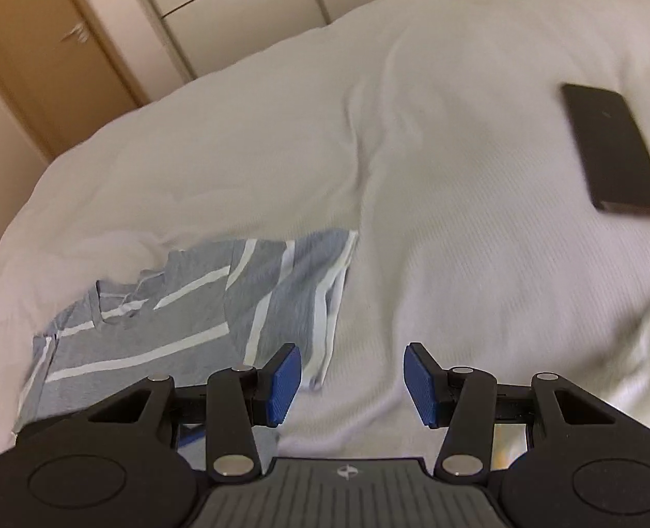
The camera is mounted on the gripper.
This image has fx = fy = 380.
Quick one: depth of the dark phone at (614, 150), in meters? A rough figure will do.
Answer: About 0.22 m.
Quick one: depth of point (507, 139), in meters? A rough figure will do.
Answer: About 0.27 m.
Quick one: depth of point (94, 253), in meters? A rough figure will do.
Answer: About 0.57 m.
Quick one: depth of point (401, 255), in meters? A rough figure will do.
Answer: About 0.30 m.
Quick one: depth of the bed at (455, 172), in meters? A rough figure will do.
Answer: About 0.29 m.
